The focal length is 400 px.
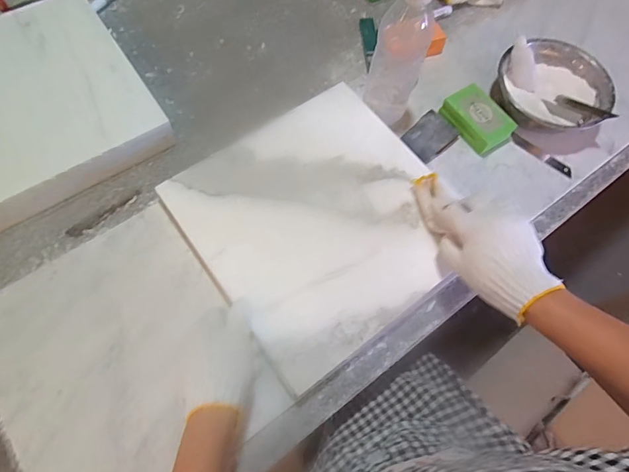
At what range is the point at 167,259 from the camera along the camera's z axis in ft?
1.60

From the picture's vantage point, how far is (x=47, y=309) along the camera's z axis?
1.487 feet

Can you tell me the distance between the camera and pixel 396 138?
538mm

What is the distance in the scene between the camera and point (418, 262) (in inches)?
18.65

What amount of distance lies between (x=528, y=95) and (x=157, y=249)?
22.35 inches

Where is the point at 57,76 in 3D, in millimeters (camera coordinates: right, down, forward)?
(-351, -218, 543)

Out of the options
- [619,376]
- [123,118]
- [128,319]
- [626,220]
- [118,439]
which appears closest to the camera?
[619,376]

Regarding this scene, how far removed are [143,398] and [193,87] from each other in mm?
437

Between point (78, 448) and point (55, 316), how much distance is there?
143 millimetres

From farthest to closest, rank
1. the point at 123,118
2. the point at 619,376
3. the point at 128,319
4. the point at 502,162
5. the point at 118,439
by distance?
the point at 502,162
the point at 123,118
the point at 128,319
the point at 118,439
the point at 619,376

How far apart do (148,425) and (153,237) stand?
21.4cm

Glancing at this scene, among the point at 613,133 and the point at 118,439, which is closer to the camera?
the point at 118,439

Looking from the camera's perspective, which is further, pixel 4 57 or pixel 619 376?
pixel 4 57

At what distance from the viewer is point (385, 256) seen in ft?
1.57

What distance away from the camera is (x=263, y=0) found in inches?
26.87

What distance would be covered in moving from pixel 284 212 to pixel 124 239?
20.1 centimetres

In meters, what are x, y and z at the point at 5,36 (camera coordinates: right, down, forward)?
(-0.439, -0.283, 0.565)

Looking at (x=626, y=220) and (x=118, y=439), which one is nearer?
(x=118, y=439)

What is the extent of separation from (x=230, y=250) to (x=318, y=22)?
44.5 cm

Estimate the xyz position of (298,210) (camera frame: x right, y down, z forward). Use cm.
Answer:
(-2.0, -3.2, 49.3)

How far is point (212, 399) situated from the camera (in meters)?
0.34

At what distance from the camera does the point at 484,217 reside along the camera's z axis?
16.75 inches

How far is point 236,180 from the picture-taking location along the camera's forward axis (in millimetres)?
504
